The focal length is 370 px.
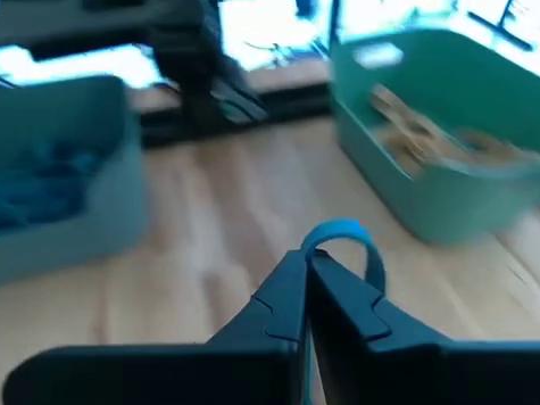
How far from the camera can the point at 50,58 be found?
2.217 ft

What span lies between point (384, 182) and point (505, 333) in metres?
0.178

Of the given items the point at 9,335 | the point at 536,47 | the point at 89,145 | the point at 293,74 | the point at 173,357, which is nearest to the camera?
the point at 173,357

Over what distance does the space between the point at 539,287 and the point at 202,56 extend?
1.408 ft

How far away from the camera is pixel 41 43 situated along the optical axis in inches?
25.75

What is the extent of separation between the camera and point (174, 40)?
16.65 inches

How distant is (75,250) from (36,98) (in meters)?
0.185

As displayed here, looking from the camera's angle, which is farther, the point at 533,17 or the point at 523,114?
the point at 533,17

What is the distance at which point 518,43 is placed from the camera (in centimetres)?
263.5

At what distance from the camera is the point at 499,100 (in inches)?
16.88

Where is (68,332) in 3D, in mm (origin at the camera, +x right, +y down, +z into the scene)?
(-179, 116, 329)

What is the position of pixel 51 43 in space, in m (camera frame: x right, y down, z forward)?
(-0.391, -0.284, 0.660)

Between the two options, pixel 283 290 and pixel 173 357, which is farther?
pixel 283 290

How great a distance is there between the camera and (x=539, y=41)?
8.690ft

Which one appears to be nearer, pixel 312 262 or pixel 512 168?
pixel 312 262

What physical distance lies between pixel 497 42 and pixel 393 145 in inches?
113.89

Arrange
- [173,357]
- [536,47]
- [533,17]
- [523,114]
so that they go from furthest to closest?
[533,17]
[536,47]
[523,114]
[173,357]

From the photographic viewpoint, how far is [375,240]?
390 mm

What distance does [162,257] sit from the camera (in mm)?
383

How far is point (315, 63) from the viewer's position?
661 mm

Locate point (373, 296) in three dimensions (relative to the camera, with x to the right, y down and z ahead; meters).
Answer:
(0.021, 0.019, 0.074)

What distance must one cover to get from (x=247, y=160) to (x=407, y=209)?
0.701 feet

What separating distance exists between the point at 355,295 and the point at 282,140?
45.4cm
